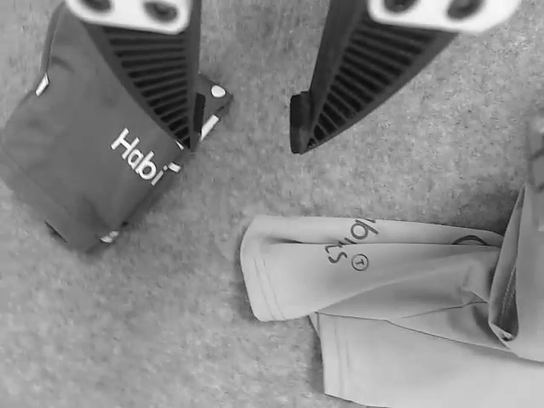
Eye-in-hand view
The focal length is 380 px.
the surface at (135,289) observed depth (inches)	12.3
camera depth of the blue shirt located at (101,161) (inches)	11.6
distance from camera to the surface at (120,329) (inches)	12.3
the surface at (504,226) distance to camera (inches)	10.7
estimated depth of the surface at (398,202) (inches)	11.1
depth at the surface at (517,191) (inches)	10.7
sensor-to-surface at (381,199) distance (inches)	11.2
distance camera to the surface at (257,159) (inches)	11.8
